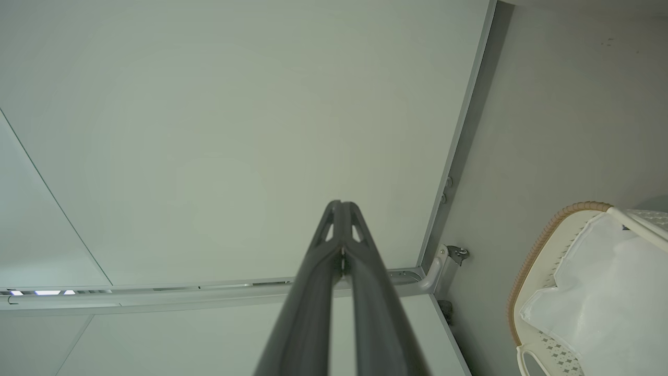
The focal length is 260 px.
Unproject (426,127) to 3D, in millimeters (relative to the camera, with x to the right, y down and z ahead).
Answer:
(260, -167, 711)

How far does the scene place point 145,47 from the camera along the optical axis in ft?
1.807

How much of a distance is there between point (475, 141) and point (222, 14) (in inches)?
28.75

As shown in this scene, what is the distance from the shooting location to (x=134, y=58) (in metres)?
0.558

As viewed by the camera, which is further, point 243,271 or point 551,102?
point 243,271

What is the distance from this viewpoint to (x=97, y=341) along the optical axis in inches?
28.38

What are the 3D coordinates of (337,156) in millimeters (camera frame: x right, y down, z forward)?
(14, -89, 736)

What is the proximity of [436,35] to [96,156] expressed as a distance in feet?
2.994

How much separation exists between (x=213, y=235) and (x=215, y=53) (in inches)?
21.51

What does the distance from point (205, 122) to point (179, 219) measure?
1.104 ft

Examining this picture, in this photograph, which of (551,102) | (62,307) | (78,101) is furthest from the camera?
(62,307)

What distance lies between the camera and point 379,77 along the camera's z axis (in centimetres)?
63.2

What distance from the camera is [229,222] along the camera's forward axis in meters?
0.813

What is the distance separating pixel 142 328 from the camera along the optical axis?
2.508 ft

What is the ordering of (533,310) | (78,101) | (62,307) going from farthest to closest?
1. (62,307)
2. (78,101)
3. (533,310)

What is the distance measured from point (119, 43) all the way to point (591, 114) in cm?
94.4

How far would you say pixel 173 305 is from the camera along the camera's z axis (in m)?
0.835

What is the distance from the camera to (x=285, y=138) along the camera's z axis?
2.274 ft

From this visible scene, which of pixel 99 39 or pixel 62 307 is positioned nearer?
pixel 99 39

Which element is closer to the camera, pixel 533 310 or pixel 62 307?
pixel 533 310

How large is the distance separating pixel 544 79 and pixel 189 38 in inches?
30.09

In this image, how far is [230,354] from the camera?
724mm

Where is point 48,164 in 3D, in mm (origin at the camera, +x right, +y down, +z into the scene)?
(-763, -63, 651)
